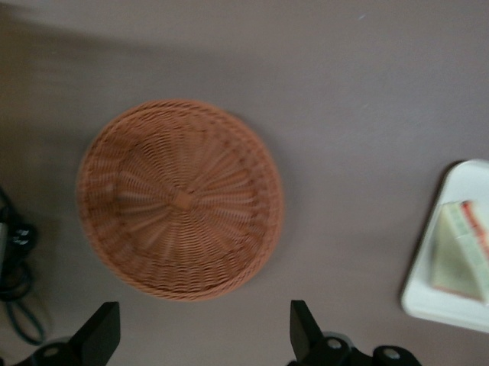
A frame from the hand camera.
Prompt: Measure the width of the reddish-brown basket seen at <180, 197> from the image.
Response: The true width of the reddish-brown basket seen at <180, 197> is 29.1 cm.

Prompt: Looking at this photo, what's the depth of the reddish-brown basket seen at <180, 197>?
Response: The camera is separated from the reddish-brown basket seen at <180, 197> by 45.9 cm.

